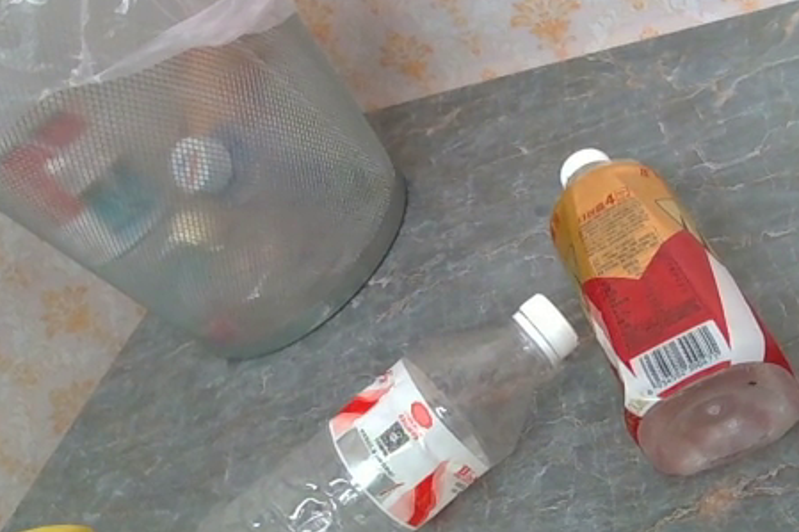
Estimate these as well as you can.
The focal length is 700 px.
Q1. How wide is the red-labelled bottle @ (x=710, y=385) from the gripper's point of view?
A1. Measured across, the red-labelled bottle @ (x=710, y=385) comes to 2 inches.

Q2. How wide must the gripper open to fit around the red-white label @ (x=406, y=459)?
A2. The physical width of the red-white label @ (x=406, y=459) comes out to 2 inches.

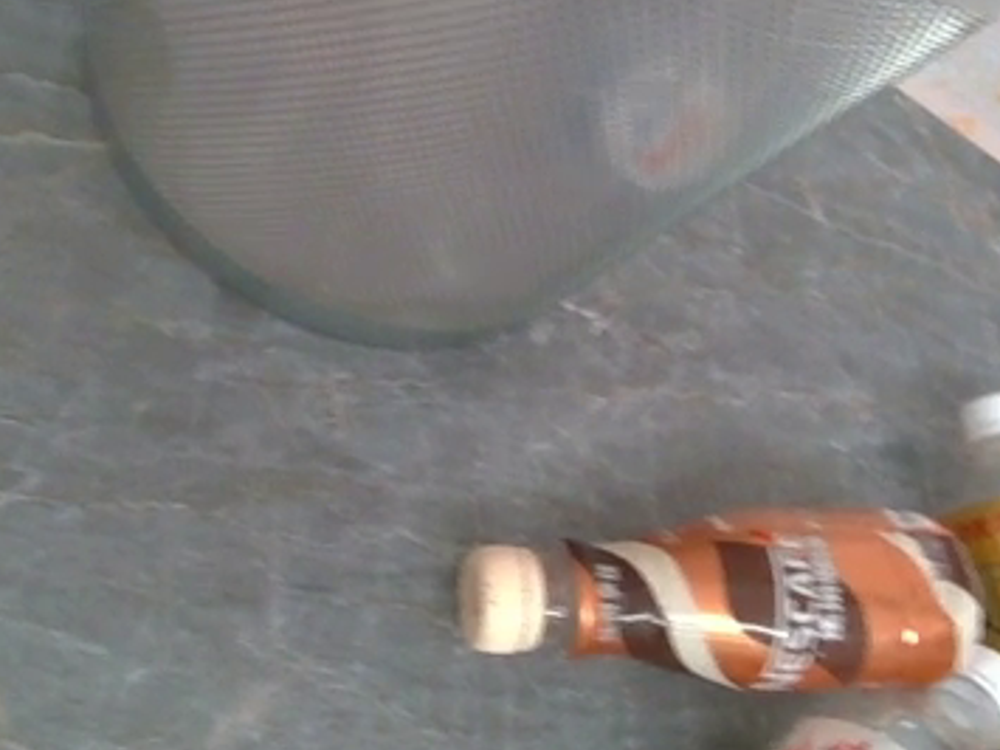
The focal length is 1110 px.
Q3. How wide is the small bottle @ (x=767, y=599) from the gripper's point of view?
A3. Measured across, the small bottle @ (x=767, y=599) comes to 2 inches.

